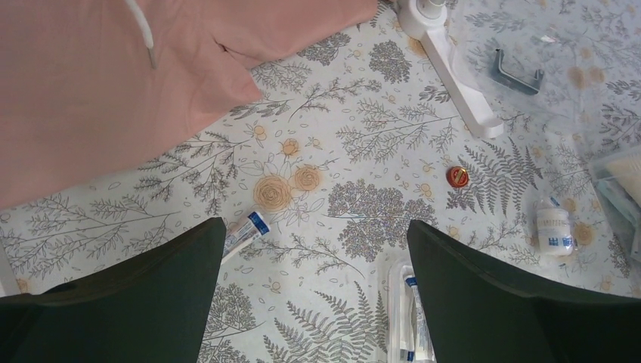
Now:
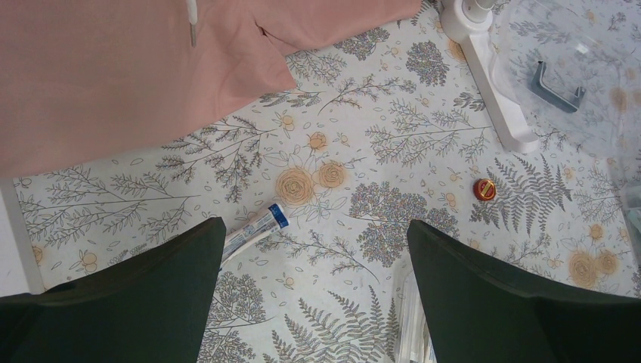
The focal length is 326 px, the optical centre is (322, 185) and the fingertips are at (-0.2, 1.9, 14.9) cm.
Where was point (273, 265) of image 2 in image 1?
[258, 271]
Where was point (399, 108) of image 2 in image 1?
[367, 107]
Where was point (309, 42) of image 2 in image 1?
[272, 54]
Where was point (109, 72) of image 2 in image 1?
[71, 101]
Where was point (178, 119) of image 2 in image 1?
[149, 140]
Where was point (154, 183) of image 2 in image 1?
[133, 204]
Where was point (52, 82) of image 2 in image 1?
[15, 116]
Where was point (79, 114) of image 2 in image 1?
[47, 144]
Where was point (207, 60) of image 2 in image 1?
[172, 80]
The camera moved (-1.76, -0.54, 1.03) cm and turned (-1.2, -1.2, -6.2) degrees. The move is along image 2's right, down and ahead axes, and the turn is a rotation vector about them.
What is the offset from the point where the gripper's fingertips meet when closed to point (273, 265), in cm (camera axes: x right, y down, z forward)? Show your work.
Match in image 1: (258, 271)
Lens distortion: small
Corrected for the turn = (258, 271) rotated by (1.2, 1.2, 6.2) degrees = (257, 256)
Shift in x = 257 − 273 = -16 px
Pixels from centre = 257 − 322 = -65 px
Depth = (focal length × move right − pixels from centre × move ahead) / shift = (326 × (-1.76) − (-65) × 1.03) / (-16) = (-573.76 − (-66.95)) / (-16) = -506.81 / (-16) = 31.7 cm
Right of the camera = (x − centre x) × depth / focal length = (273 − 322) × 31.7 / 326 = -4.8 cm
Down from the camera = (y − centre y) × depth / focal length = (265 − 185) × 31.7 / 326 = 7.8 cm
Offset = (right, down, depth) − fingertips = (-4.8, 7.8, 31.7) − (-0.2, 1.9, 14.9) = (-4.6, 5.9, 16.8) cm
Would closing now pinch that exact spot? no
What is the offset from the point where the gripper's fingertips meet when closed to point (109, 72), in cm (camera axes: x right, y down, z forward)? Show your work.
Match in image 1: (71, 101)
Lens distortion: small, but there's too little parallax to triangulate reliably
Depth ≈ 17.2 cm
Right of the camera = (x − centre x) × depth / focal length = (109 − 322) × 17.2 / 326 = -11.2 cm
Down from the camera = (y − centre y) × depth / focal length = (72 − 185) × 17.2 / 326 = -6.0 cm
Offset = (right, down, depth) − fingertips = (-11.2, -6.0, 17.2) − (-0.2, 1.9, 14.9) = (-11.0, -7.9, 2.3) cm
Would closing now pinch that exact spot? no
